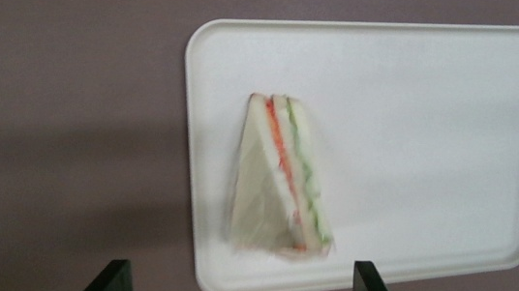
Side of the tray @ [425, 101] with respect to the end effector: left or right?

Right.

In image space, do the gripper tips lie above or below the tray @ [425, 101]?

Below.

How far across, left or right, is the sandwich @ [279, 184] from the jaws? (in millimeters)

Right 18 mm.

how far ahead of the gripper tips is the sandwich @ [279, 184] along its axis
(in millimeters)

149 mm.

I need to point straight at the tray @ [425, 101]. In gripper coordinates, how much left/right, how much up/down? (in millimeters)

Right 167 mm, up 59 mm.

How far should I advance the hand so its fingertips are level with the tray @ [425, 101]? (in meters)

0.228 m.

